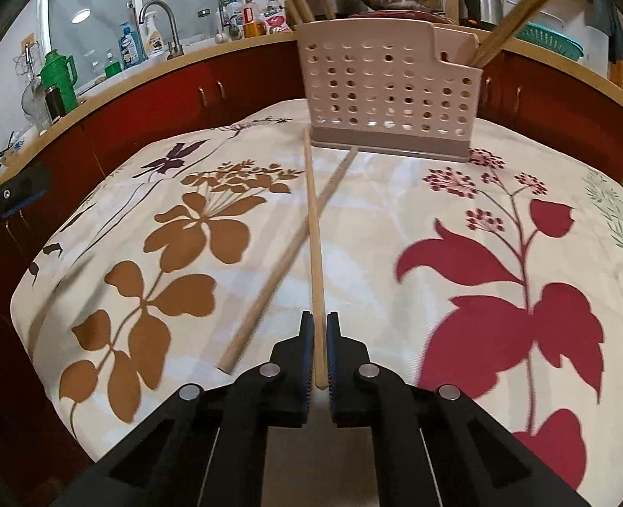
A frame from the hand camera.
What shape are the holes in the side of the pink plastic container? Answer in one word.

Round

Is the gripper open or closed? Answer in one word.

Closed

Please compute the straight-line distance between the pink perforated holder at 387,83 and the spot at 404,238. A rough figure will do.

A straight line from the pink perforated holder at 387,83 to the spot at 404,238 would be 6 inches long.

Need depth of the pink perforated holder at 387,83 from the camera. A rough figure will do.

The pink perforated holder at 387,83 appears at a camera distance of 8 inches.

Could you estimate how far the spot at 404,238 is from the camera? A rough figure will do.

The range from the camera to the spot at 404,238 is 6 inches.

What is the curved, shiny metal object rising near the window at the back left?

A kitchen faucet

